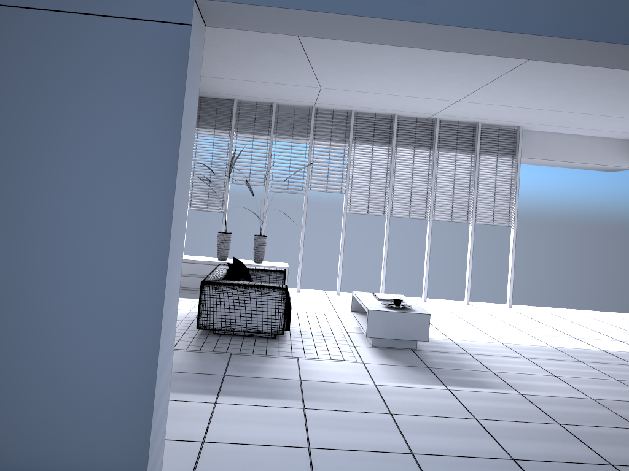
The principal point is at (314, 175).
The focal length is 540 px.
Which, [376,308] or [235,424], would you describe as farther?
[376,308]

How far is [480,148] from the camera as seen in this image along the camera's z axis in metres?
9.21

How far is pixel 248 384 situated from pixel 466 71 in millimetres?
4072

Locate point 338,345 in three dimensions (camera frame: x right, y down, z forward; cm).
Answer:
(25, 173, 550)

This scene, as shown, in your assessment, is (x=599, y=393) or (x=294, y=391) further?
(x=599, y=393)

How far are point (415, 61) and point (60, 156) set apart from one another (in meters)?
4.17

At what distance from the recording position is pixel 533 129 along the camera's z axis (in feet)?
30.7

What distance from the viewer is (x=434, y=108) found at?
329 inches

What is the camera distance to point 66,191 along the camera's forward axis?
8.47ft

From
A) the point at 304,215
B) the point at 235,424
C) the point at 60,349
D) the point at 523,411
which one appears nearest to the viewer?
the point at 60,349

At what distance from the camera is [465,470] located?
9.80 feet

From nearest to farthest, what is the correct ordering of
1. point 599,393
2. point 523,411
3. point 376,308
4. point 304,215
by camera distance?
point 523,411
point 599,393
point 376,308
point 304,215

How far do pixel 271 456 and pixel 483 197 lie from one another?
277 inches

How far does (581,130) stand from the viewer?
29.8 feet

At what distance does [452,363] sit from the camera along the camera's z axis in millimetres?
5178

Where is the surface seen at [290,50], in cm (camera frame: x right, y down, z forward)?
(-26, -136, 587)

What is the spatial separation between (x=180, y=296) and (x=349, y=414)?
4.37 meters

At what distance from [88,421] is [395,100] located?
6.29 m

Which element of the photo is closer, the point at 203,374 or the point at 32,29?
the point at 32,29

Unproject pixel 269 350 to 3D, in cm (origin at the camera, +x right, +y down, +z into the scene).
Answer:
(-43, 165, 510)

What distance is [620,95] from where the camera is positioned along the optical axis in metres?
6.62

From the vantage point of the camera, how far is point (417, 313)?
18.2ft

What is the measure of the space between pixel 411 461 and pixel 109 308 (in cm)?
187
